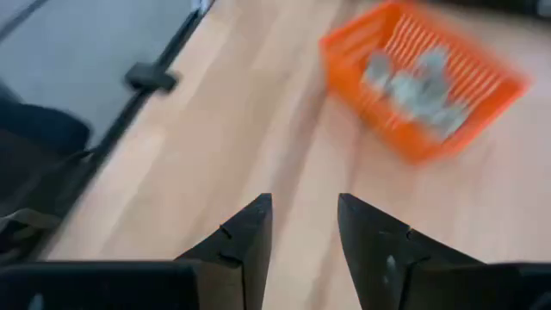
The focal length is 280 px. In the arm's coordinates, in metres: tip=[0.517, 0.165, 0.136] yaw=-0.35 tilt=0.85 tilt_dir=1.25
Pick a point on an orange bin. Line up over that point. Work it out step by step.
Orange bin: pixel (397, 29)
Where the gripper would land: (295, 257)
Error right in the image ≈ 0.114 m
Error up in the image ≈ 0.222 m
Image right, in the arm's axes = (cos(yaw), sin(yaw)) = (cos(-0.35), sin(-0.35)) = (0.939, -0.343)
Image up, in the arm's axes = (-sin(yaw), cos(yaw)) = (0.343, 0.939)
Move = error right × image right + error up × image up = 0.114 × (0.939, -0.343) + 0.222 × (0.343, 0.939) = (0.183, 0.169) m
Goal = tip + move = (0.517, 0.165) + (0.183, 0.169) = (0.700, 0.334) m
Length of the move = √(0.183² + 0.169²) = 0.249 m
Already lined up (within 0.02 m)? 0.249 ≥ 0.02, so no
